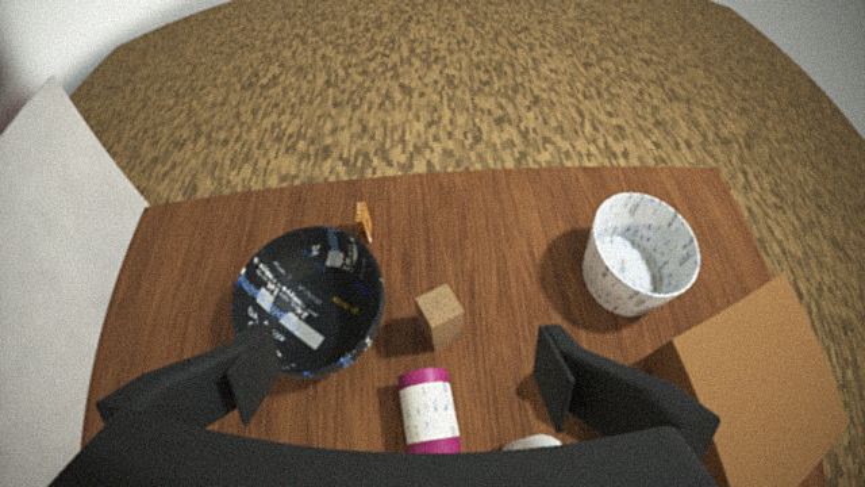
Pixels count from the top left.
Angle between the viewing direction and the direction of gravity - 33°
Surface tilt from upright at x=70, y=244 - 0°
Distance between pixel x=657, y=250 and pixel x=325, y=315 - 44.2 cm
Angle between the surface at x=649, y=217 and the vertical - 8°
